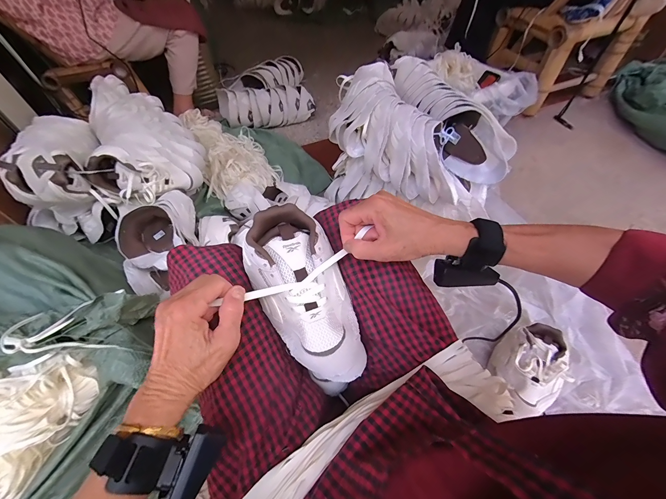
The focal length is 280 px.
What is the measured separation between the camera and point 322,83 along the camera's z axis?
57.06 inches

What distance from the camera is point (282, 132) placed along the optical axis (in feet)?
3.916

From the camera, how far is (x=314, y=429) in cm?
32.4

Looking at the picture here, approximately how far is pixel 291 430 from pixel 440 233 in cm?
27.4

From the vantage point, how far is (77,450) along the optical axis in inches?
18.89

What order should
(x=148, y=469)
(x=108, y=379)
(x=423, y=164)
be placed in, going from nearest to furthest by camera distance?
(x=148, y=469) < (x=108, y=379) < (x=423, y=164)

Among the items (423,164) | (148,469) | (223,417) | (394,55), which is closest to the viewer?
(148,469)

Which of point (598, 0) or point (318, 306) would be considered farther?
point (598, 0)

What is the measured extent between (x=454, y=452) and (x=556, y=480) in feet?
0.212

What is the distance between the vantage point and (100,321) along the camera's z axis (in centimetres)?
46.0

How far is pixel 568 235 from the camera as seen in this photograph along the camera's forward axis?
0.277 m

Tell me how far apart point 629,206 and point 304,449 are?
55.35 inches

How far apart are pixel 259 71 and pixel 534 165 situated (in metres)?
1.182

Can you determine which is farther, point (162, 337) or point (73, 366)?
point (73, 366)

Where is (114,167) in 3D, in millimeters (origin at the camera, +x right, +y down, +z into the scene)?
(-532, -200, 682)

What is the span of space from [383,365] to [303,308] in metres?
0.131

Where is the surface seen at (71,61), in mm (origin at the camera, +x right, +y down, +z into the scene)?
(-881, -632, 942)

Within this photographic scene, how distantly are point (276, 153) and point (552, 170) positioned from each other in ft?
3.573

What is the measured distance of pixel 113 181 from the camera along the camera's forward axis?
69.4 cm

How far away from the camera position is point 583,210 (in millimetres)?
997

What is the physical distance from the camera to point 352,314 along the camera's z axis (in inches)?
14.51

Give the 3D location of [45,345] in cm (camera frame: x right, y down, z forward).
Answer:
(-46.9, 15.8, 45.7)

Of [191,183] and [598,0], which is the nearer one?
[191,183]
